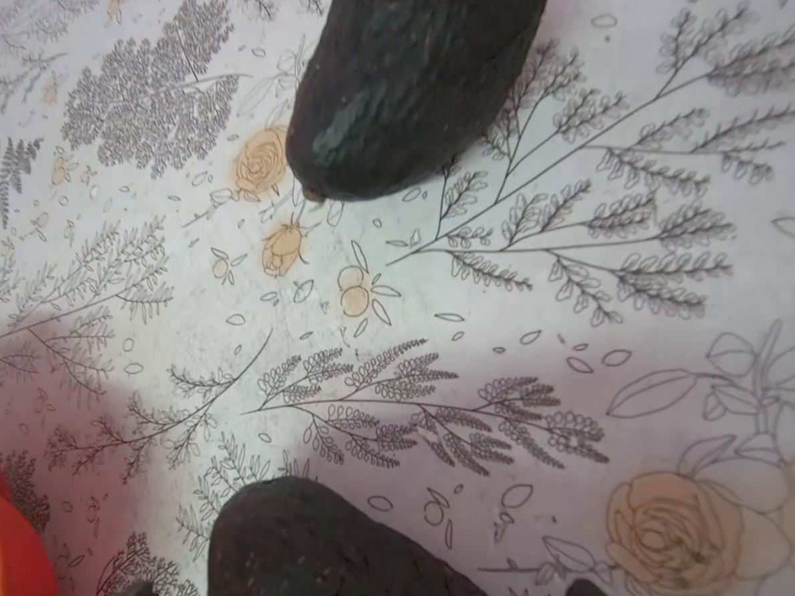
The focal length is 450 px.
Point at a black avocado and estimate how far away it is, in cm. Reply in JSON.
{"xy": [411, 73], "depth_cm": 10.9}
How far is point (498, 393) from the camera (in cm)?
12.7
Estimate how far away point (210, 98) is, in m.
0.204
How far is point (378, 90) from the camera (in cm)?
11.1
